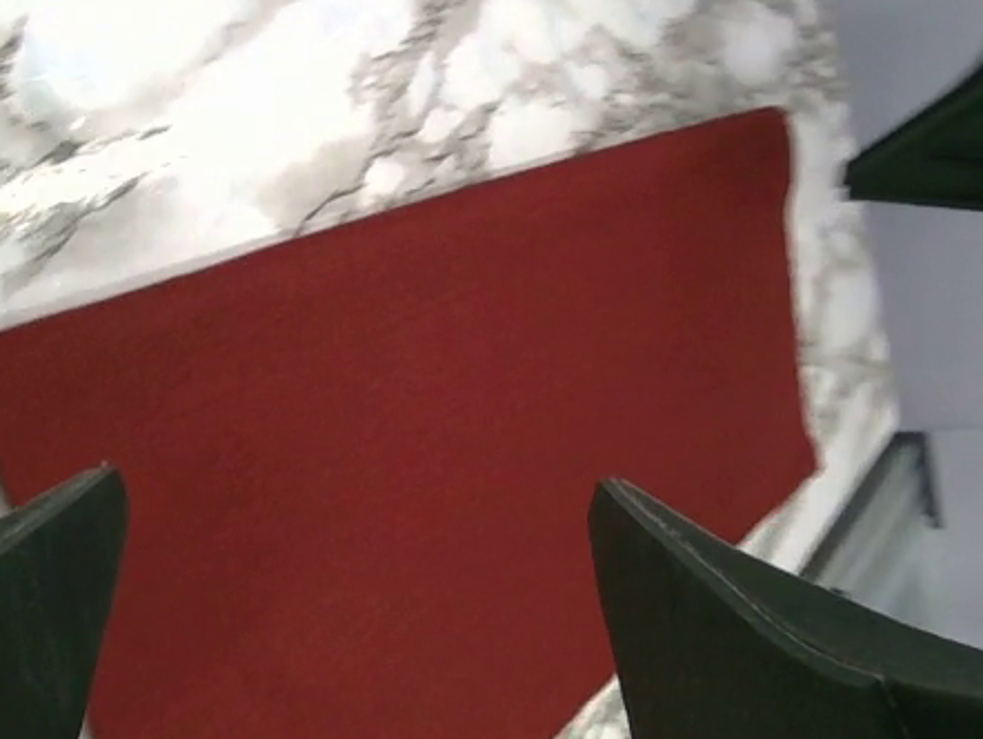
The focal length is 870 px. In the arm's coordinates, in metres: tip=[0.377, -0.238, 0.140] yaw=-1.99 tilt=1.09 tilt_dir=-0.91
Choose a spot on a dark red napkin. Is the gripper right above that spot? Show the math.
Dark red napkin: at (363, 424)
Going straight down, the gripper lands at: (66, 470)
Gap right in the picture: about 0.110 m
Gap up in the picture: about 0.012 m
Picture right, in the arm's axes = (cos(yaw), sin(yaw)) = (cos(-1.99), sin(-1.99)) = (-0.407, -0.913)
Picture up, in the arm's axes = (-sin(yaw), cos(yaw)) = (0.913, -0.407)
Move = gap right * picture right + gap up * picture up = 0.110 * (-0.407, -0.913) + 0.012 * (0.913, -0.407) = (-0.034, -0.105) m
Target = tip + move = (0.377, -0.238) + (-0.034, -0.105) = (0.343, -0.343) m
Length of the move = sqrt((-0.034)^2 + (-0.105)^2) = 0.110 m
Lined up (within 0.02 m)? 0.110 >= 0.02, so no
